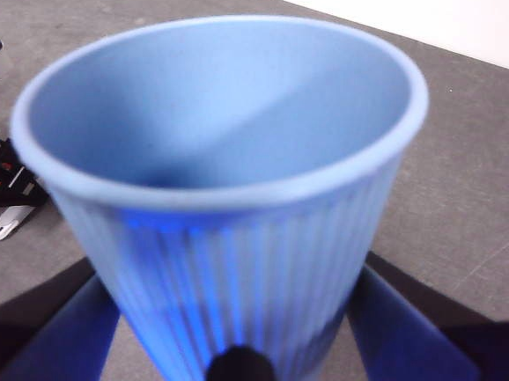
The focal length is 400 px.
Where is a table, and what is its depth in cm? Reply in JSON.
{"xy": [438, 204], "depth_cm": 44.8}
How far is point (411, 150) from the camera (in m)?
0.501
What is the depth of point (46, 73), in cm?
8.5
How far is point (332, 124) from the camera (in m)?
0.104
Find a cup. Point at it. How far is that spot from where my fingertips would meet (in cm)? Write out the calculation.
Where the fingertips would meet: pixel (233, 245), depth ~ 13.4 cm
Cup: pixel (228, 179), depth ~ 13.2 cm
Forward = object depth - fingertip depth = 13.2 - 13.4 = -0.2 cm
Right of the fingertips ~ -0.2 cm
Down from the fingertips ~ -2.2 cm
Straight-line distance = sqrt(forward**2 + right**2 + down**2) = sqrt((-0.2)**2 + (-0.2)**2 + (-2.2)**2) = 2.2 cm
